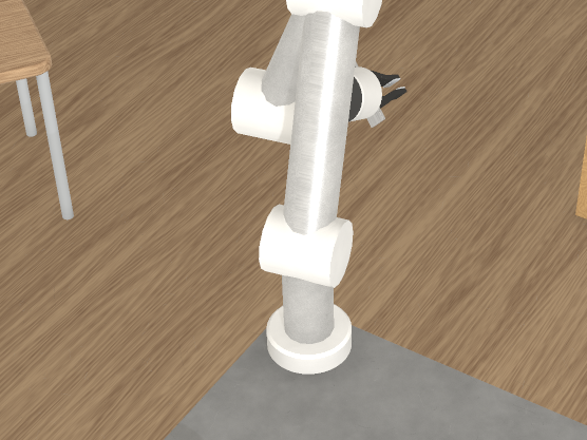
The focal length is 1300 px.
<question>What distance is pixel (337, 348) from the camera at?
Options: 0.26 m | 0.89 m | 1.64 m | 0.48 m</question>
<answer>1.64 m</answer>
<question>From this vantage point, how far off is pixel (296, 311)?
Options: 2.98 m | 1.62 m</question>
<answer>1.62 m</answer>
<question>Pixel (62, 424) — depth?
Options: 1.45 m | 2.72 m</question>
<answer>2.72 m</answer>
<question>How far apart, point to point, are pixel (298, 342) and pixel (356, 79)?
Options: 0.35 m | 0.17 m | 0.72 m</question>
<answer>0.35 m</answer>
